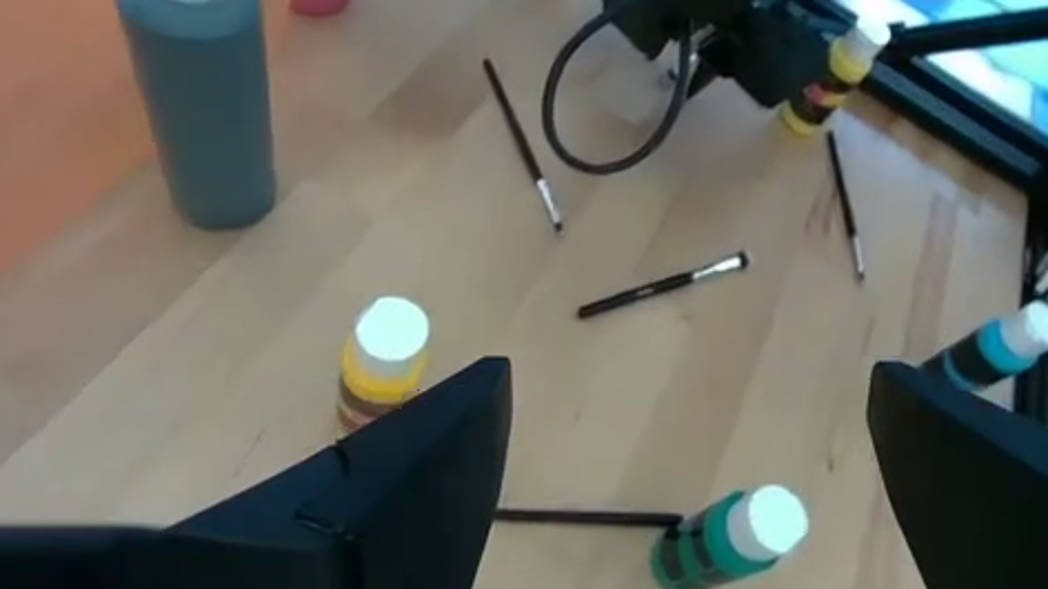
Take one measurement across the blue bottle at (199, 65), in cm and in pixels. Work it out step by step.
True size ~ 4.9 cm
Endpoints: (138, 80), (265, 49)
Apparent size = sqrt((265 - 138)**2 + (80 - 49)**2) = 131 px
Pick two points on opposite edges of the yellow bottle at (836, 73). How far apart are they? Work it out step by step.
True size ~ 10.0 cm
Endpoints: (791, 129), (878, 23)
Apparent size = sqrt((878 - 791)**2 + (129 - 23)**2) = 137 px
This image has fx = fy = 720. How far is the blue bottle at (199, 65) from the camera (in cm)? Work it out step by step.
Depth = focal length * true size / apparent size = 720 * 4.9 / 131 = 26.9 cm
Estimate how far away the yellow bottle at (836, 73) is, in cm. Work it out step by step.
Depth = focal length * true size / apparent size = 720 * 10.0 / 137 = 52.6 cm
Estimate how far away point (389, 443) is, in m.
0.07
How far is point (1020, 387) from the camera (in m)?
0.52
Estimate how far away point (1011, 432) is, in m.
0.08
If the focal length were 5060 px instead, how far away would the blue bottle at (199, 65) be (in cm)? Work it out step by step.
Depth = focal length * true size / apparent size = 5060 * 4.9 / 131 = 189.3 cm
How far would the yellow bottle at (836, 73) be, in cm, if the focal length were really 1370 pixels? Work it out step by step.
Depth = focal length * true size / apparent size = 1370 * 10.0 / 137 = 100.0 cm
